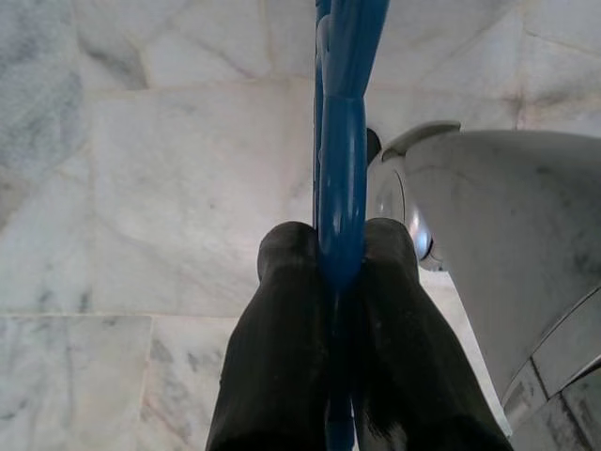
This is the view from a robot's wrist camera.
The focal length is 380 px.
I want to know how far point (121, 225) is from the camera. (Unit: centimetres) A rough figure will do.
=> 65 cm
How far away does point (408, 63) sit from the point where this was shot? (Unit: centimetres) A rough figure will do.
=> 56 cm
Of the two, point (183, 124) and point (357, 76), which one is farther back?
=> Point (183, 124)
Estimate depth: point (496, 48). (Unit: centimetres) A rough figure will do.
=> 56 cm
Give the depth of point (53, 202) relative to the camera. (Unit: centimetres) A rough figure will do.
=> 64 cm
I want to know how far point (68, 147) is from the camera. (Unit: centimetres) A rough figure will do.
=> 62 cm
